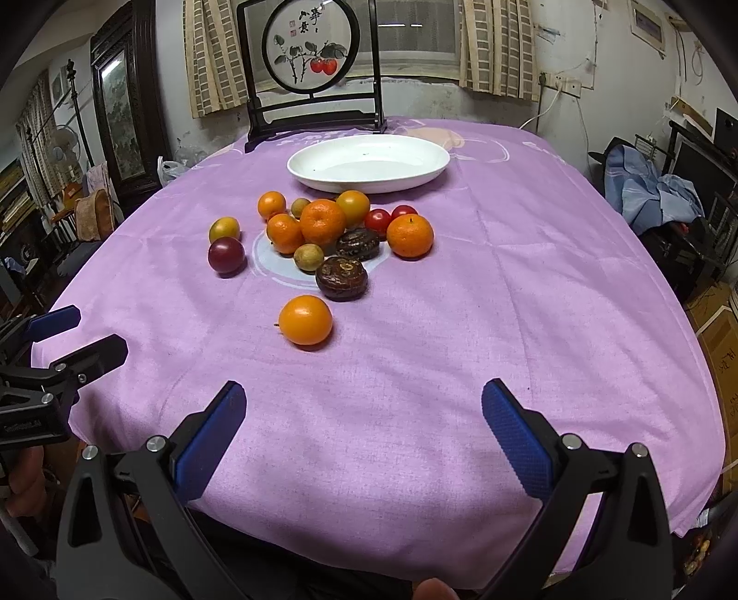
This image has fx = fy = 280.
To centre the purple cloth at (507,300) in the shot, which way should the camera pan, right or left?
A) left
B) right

B

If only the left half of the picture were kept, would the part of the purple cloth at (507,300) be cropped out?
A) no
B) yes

B

